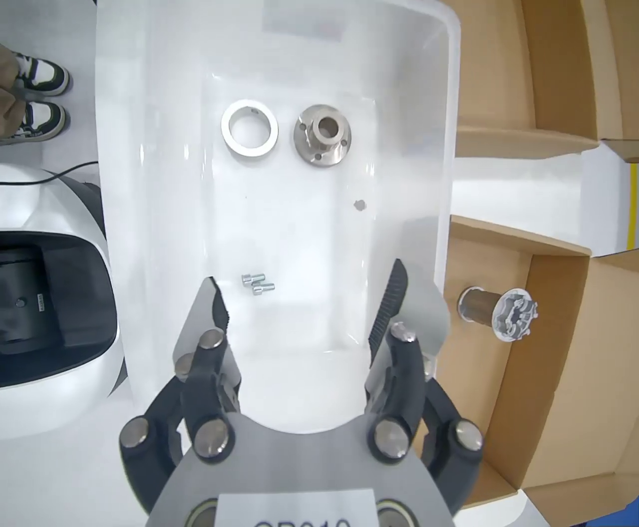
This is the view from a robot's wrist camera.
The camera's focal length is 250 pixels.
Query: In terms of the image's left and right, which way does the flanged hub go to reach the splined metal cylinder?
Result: right
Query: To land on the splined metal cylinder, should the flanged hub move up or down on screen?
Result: down
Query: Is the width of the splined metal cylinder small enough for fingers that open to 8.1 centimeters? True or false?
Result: true
